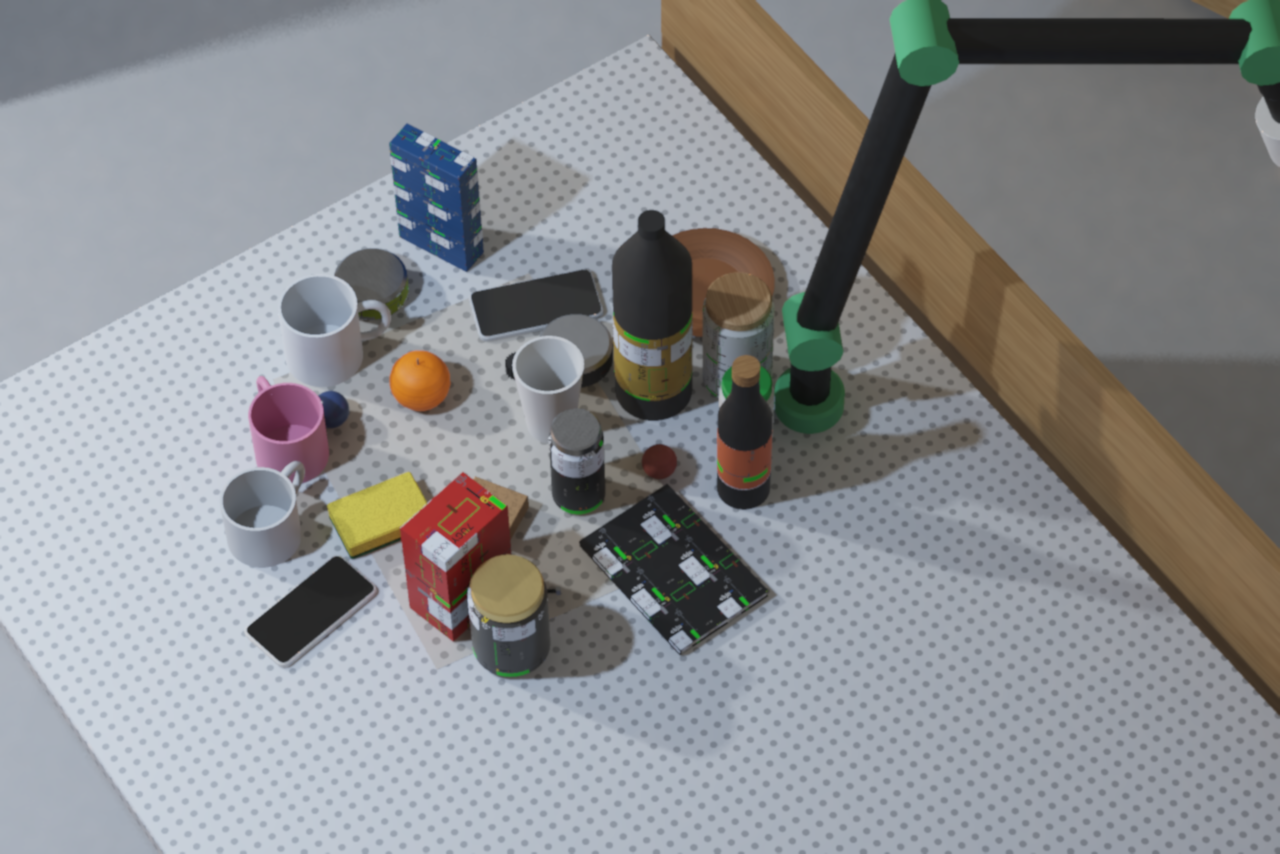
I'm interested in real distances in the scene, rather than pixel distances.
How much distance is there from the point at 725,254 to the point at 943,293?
267 mm

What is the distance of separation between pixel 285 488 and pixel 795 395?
57.9 centimetres

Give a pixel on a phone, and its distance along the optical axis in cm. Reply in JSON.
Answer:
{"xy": [310, 611], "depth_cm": 393.5}

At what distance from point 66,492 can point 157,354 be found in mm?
209

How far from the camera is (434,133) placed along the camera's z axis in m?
5.245

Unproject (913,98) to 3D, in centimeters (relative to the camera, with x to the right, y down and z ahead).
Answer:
(27.5, -33.0, 362.6)

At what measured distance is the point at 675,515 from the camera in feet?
13.113

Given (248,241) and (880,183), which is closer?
(880,183)

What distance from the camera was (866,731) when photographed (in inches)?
151.59

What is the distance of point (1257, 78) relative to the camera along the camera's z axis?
11.946ft

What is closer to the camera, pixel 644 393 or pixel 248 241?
pixel 644 393

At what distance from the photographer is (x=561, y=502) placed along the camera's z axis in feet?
13.114

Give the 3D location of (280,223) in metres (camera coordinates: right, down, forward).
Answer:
(-0.513, -0.291, 5.153)

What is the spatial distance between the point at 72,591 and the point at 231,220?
1286 millimetres

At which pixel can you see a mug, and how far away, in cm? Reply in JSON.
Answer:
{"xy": [288, 428], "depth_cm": 407.9}

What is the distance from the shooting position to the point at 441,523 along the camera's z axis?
3.815 meters

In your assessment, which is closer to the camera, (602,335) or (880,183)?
(880,183)

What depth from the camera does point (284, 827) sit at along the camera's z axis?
379.2 centimetres

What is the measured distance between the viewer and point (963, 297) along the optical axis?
407.9 cm
